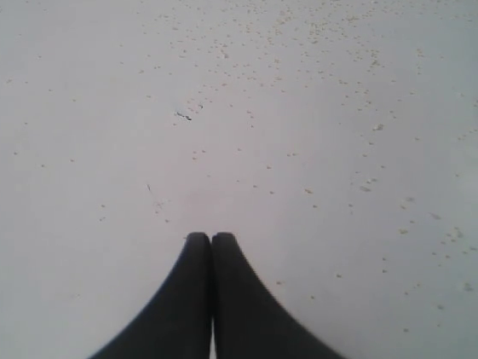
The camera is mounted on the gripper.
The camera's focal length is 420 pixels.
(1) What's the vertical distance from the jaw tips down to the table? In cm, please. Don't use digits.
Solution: Eleven centimetres
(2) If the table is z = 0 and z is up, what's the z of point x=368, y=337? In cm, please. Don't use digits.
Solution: Zero centimetres
